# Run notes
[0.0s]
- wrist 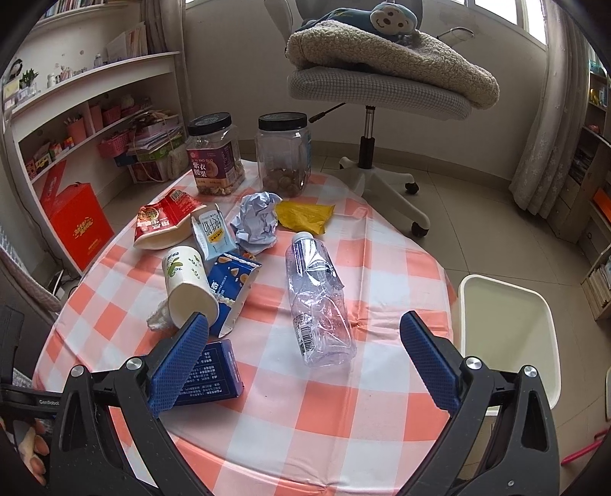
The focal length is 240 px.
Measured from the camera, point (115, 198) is 108.2 centimetres away.
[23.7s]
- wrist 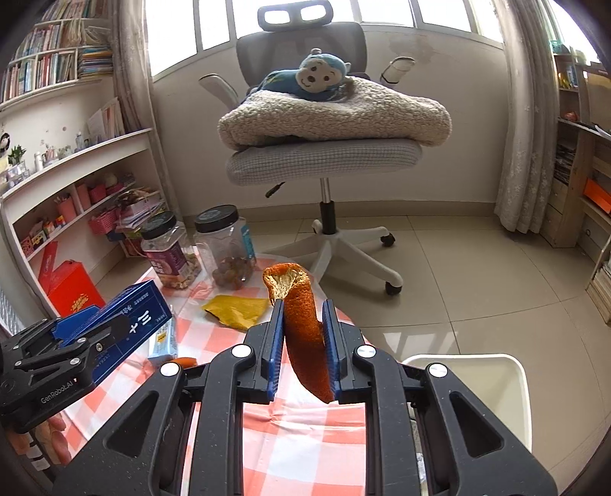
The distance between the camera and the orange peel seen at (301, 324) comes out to 10.7 centimetres.
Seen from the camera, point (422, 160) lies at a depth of 107.0 centimetres.
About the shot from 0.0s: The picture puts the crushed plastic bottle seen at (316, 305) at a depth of 24.1 centimetres.
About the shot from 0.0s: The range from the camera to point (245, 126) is 121.4 centimetres.
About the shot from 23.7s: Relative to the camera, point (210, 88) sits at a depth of 53.1 centimetres.
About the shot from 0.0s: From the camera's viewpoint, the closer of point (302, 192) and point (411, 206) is point (302, 192).
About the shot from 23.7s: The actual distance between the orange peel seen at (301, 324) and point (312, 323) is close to 0.5 centimetres.
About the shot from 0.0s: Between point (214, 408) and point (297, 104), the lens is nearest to point (214, 408).
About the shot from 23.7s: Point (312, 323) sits 10.8 centimetres from the camera.
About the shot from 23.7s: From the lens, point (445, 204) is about 115.1 centimetres away.
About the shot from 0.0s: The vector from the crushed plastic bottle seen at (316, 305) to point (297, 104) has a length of 119.0 centimetres.
